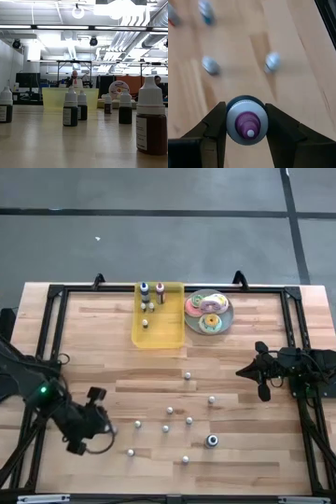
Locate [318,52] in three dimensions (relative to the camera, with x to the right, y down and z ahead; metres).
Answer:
(0.109, -0.053, 0.262)

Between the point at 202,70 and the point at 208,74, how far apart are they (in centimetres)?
1.1

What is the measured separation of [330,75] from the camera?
0.254 metres

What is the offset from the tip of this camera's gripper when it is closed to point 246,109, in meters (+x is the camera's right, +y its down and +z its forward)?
(-0.002, -0.005, -0.021)

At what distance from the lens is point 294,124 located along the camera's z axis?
0.076 meters

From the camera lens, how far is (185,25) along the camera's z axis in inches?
9.76

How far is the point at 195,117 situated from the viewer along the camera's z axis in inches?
8.53

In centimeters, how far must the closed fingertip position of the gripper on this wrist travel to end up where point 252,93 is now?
12.5

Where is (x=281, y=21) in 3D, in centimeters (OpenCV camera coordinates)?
(5.0, -10.8, 26.8)

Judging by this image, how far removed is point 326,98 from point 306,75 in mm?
46

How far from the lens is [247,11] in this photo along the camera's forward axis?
0.266m

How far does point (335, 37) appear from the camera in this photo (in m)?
0.270

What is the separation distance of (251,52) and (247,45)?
14mm

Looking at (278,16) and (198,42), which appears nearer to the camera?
(198,42)

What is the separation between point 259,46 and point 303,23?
89mm

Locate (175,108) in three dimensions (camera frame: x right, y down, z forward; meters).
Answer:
(-0.115, 0.038, 0.216)

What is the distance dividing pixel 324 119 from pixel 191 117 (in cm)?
19.9

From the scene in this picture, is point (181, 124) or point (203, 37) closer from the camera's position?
point (181, 124)

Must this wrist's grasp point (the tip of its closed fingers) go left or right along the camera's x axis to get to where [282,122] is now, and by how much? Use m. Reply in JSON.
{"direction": "right", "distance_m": 0.017}

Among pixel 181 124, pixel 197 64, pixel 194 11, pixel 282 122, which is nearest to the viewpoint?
pixel 282 122

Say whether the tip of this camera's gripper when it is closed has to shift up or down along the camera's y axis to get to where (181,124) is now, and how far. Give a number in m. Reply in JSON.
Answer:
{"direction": "down", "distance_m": 0.039}

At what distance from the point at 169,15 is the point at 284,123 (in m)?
0.236

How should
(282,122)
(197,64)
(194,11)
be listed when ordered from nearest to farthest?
(282,122)
(197,64)
(194,11)

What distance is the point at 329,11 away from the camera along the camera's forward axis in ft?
0.906

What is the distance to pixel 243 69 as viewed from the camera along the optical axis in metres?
0.241

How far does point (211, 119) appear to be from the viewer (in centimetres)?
7.5

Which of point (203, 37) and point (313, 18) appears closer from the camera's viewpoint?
point (203, 37)
